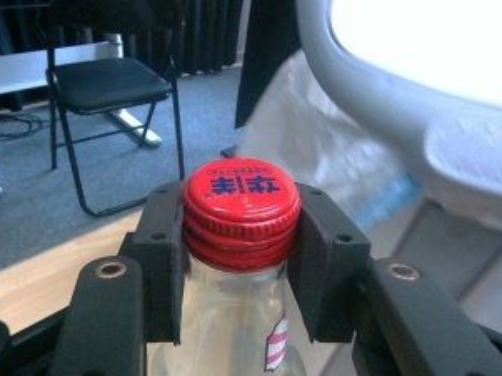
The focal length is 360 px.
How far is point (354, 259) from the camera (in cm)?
7.5
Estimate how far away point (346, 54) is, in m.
0.135
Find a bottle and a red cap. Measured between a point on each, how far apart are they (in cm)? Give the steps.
Bottle: at (234, 363), depth ≈ 9.6 cm
Red cap: at (239, 194), depth ≈ 9.1 cm
Gap in the image plane ≈ 4.5 cm
Depth gap = 9.6 - 9.1 = 0.5 cm
Distance = √(gap in the image plane² + depth gap²) = √(4.5² + 0.5²) = 4.5 cm
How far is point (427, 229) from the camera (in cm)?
15.8
